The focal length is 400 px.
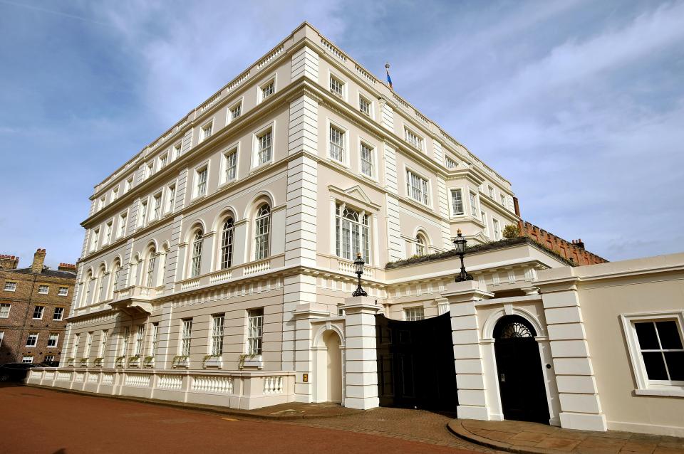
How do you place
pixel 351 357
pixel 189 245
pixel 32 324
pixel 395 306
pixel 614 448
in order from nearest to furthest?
pixel 614 448 → pixel 351 357 → pixel 395 306 → pixel 189 245 → pixel 32 324

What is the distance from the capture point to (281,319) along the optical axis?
52.0 ft

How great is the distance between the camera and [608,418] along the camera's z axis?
27.7ft

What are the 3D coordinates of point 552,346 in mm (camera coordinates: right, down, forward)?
(4849, 2765, 9211)

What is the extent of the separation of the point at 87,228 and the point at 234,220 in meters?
25.5

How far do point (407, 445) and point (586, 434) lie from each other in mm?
3713

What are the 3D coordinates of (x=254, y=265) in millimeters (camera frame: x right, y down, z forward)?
(-3957, 1714, 17984)

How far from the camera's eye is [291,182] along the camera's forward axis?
1759cm

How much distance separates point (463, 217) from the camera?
26578 mm

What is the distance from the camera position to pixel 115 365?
25.6 metres

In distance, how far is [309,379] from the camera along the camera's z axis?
1408 centimetres

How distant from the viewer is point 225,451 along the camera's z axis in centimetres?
740

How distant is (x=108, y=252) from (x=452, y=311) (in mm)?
30470

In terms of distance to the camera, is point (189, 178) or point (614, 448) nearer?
point (614, 448)

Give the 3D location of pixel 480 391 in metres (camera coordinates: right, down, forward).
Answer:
(3.49, 4.14, 10.07)

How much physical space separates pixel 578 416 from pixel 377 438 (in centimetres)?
434

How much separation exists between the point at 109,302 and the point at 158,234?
6053 millimetres

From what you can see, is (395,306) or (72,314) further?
(72,314)

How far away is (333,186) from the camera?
60.0 feet

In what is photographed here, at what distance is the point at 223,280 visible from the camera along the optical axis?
1919 centimetres

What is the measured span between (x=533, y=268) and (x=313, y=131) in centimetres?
1102

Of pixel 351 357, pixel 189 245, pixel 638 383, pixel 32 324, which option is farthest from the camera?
pixel 32 324

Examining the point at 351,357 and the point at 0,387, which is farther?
the point at 0,387
